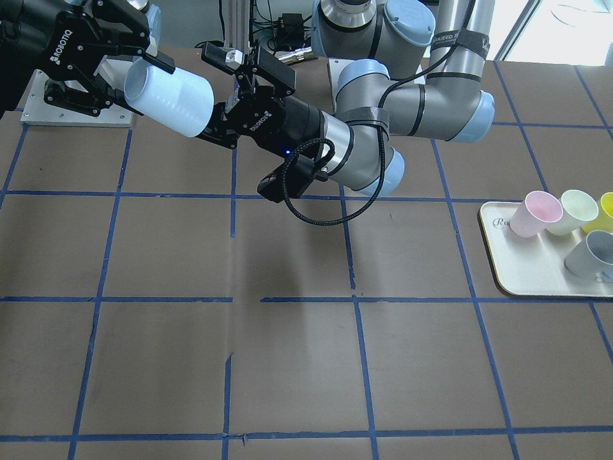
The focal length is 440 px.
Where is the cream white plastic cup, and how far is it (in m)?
(578, 208), 0.931 m
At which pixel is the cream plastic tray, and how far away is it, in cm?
(534, 265), 91.4 cm
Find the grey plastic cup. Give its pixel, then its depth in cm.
(593, 255), 85.8 cm
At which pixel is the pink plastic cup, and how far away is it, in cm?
(538, 210), 93.5 cm
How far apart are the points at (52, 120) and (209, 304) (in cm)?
59.6
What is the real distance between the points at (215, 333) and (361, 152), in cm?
43.7
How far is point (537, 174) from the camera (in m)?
1.04
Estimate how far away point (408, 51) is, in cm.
95.6
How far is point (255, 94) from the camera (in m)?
0.51
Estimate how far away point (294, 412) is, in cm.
75.6
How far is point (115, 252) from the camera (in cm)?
89.7
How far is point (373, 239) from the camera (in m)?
0.94
